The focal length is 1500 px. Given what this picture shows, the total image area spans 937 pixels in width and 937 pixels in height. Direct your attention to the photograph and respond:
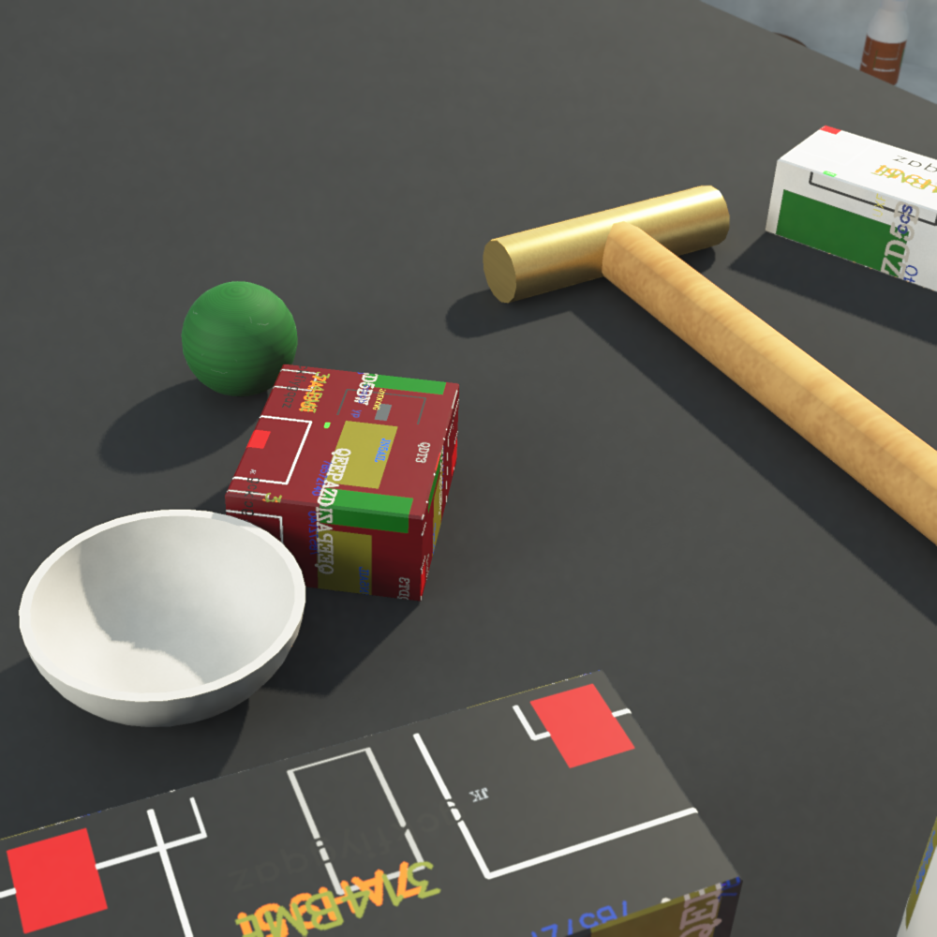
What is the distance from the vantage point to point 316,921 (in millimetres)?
312

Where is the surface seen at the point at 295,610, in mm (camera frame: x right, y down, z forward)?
(-50, 41, 433)

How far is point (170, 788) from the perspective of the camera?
1.368 feet

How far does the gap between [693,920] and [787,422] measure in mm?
263

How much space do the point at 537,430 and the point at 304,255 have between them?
0.158m

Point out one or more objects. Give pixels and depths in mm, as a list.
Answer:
- bowl (163, 616): 466 mm
- hammer (721, 333): 576 mm

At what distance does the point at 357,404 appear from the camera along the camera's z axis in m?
0.505

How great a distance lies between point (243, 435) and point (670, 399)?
0.535 feet

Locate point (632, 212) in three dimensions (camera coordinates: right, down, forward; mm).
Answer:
(70, -109, 640)

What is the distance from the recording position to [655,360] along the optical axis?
0.597m

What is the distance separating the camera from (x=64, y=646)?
1.454ft

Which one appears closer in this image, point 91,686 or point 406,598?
point 91,686

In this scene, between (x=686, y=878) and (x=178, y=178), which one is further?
(x=178, y=178)

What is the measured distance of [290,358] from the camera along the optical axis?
1.821 ft

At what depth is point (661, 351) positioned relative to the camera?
23.71 inches

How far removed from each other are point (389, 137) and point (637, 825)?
0.488 metres

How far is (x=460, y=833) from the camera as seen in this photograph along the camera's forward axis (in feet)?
1.089

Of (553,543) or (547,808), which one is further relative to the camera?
(553,543)
